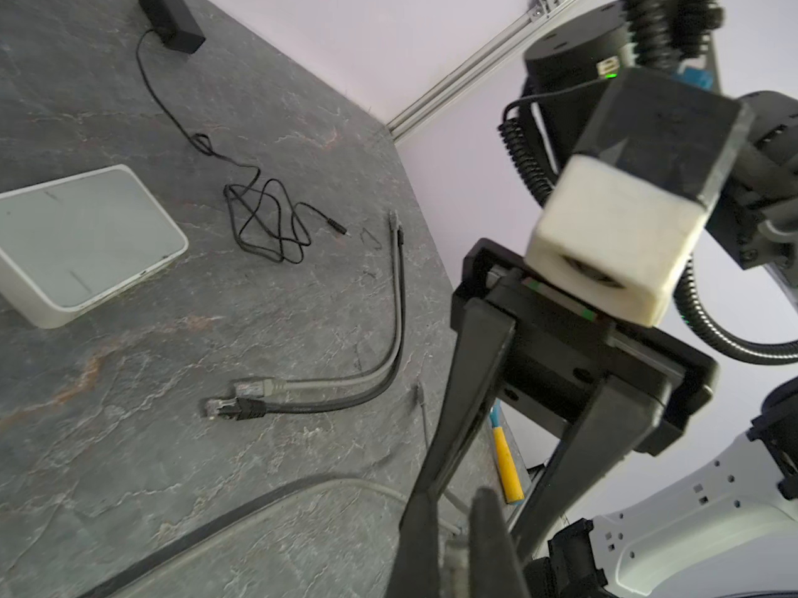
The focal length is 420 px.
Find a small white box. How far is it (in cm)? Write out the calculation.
Location: (66, 241)
Endpoints: (37, 185), (103, 301)
Apparent size = √((103 − 37)² + (301 − 185)²) = 133 px
Real size ≈ 7.4 cm
Depth = focal length × real size / apparent size = 420 × 7.4 / 133 = 23.4 cm
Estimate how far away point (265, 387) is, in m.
0.33
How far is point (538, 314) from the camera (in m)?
0.16
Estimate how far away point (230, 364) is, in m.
0.33
